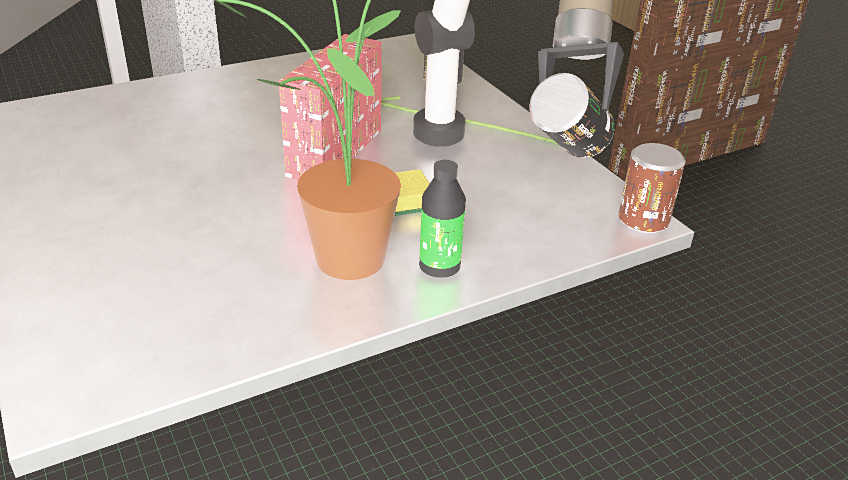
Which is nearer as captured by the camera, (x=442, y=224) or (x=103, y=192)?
(x=442, y=224)

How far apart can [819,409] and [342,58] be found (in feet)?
6.025

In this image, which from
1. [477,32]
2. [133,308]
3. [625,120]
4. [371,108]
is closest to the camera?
[133,308]

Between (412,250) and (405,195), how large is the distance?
97mm

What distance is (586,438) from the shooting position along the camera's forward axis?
6.823 ft

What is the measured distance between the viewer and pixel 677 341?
2.392 m

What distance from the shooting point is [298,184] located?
102.4 centimetres

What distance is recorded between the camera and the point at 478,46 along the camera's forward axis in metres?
4.154

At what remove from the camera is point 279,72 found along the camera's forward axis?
5.155 ft

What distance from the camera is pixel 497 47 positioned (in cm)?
415.3

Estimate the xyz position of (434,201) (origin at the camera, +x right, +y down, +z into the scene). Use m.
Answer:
(0.013, -0.047, 1.010)

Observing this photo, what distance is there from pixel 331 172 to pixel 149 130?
1.548ft

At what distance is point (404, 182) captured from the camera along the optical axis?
120.2cm

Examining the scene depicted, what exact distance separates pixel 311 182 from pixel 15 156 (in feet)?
1.837

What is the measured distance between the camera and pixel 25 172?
1243mm

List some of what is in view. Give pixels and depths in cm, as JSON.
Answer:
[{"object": "can", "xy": [571, 115], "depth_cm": 95.8}, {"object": "bottle", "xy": [442, 222], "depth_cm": 102.0}]

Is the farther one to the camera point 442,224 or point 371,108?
point 371,108

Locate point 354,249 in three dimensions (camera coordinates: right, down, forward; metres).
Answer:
(-0.087, 0.012, 1.021)
